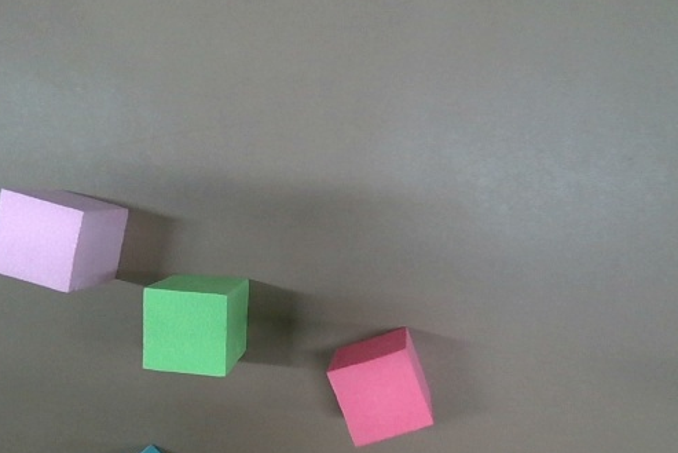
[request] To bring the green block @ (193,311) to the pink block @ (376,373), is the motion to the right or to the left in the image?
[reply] Right
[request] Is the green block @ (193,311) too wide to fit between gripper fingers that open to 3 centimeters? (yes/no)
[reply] Yes
